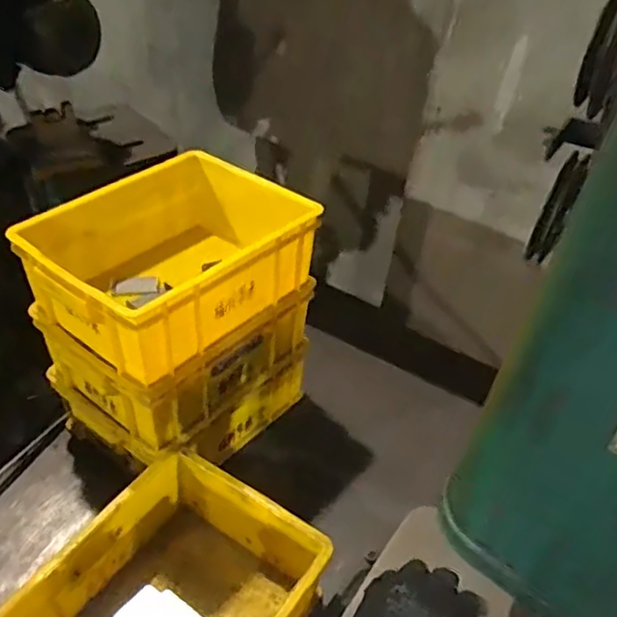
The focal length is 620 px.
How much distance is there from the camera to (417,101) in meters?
1.192

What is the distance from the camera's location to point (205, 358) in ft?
2.607

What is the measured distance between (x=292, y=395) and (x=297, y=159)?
0.696m

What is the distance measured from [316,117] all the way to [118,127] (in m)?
0.463

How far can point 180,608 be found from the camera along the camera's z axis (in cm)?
56.3

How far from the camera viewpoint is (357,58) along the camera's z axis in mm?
1270

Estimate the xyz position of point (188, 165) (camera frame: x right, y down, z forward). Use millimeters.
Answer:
(-183, -215, 953)

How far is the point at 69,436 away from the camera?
38.09 inches

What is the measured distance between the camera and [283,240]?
0.814 metres

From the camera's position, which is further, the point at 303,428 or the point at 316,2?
the point at 316,2

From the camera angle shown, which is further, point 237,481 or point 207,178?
point 207,178

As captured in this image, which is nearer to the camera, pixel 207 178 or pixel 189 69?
pixel 207 178

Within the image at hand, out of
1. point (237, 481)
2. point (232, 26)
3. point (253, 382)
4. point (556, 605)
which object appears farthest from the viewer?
point (232, 26)

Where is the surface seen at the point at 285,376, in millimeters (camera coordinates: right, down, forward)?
(-38, 109, 986)

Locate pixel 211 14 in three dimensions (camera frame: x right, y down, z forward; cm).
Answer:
(-22.1, -65.6, 144.7)

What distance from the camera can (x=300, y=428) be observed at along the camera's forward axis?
38.29 inches

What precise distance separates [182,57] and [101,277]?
0.856 metres

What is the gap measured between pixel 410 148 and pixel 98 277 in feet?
2.126

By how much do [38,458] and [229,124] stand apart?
3.187ft

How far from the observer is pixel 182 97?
1.608 meters

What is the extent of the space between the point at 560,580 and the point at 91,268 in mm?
785

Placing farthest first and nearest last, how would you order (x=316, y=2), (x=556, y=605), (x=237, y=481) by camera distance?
(x=316, y=2) > (x=237, y=481) > (x=556, y=605)

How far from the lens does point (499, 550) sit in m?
0.255
